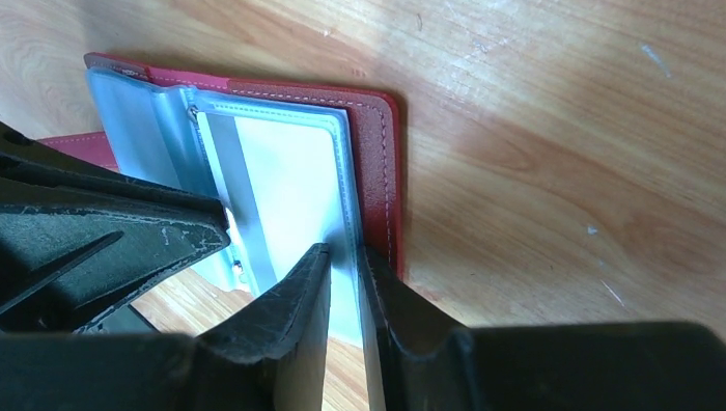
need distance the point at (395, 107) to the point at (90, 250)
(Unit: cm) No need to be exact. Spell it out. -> eleven centimetres
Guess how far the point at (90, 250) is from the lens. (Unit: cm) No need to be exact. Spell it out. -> fifteen centimetres
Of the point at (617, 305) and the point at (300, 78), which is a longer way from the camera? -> the point at (300, 78)
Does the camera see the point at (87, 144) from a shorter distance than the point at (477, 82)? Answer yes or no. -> no
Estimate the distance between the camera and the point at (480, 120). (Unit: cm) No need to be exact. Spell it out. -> eleven centimetres
